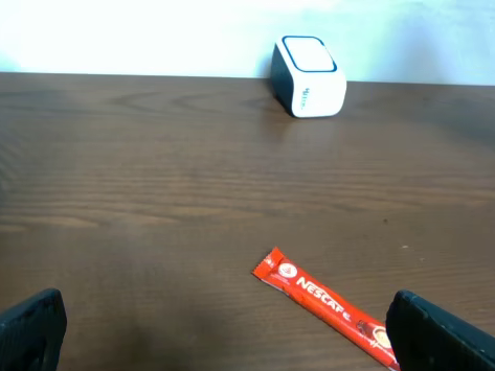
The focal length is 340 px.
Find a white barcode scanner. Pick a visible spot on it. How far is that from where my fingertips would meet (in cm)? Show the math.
Where the fingertips would meet: at (221, 309), depth ≈ 9.5 cm
White barcode scanner: at (309, 82), depth ≈ 48.1 cm
Forward = object depth - fingertip depth = 48.1 - 9.5 = 38.6 cm
Right of the fingertips ≈ 12.1 cm
Down from the fingertips ≈ -18.6 cm
Straight-line distance = sqrt(forward^2 + right^2 + down^2) = sqrt(38.6^2 + 12.1^2 + (-18.6)^2) = 44.5 cm
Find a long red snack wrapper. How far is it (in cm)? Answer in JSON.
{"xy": [278, 272], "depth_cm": 28.2}
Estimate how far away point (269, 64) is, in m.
0.609
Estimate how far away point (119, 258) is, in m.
0.287
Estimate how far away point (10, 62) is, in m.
0.539
